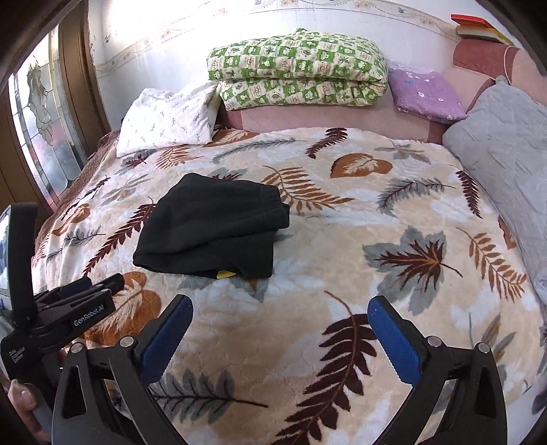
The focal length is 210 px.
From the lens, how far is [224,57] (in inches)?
15.23

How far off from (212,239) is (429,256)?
0.932 feet

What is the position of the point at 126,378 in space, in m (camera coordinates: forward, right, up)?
(0.043, -0.050, -0.047)

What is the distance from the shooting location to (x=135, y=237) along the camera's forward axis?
301mm

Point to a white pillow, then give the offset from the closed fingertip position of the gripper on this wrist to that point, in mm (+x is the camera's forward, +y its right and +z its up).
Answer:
(168, 119), offset (385, -344, 393)

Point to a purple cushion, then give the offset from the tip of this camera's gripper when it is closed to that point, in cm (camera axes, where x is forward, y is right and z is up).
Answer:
[424, 92], offset (30.2, 46.3, 49.3)

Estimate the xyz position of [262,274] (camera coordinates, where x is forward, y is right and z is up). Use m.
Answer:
(0.218, -0.018, -0.041)

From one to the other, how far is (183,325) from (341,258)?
0.675 ft

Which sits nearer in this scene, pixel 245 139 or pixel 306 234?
pixel 306 234

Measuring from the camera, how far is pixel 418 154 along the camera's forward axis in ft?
1.52

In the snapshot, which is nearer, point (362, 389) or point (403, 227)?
point (362, 389)

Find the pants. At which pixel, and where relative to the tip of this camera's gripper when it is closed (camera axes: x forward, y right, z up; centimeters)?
[212,225], offset (10.3, -7.7, 4.8)

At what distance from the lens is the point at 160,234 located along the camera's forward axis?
0.801ft

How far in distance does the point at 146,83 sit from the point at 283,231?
118.6 cm

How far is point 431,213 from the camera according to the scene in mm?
298

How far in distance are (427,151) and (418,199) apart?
301 millimetres

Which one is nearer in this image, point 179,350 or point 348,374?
point 348,374

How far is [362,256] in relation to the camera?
255 millimetres

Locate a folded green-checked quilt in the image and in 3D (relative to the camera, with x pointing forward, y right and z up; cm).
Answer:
[297, 71], at (40.5, 4.6, 40.5)

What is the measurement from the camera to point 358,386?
0.15m

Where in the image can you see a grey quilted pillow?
(505,147)

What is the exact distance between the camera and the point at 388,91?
0.48 m
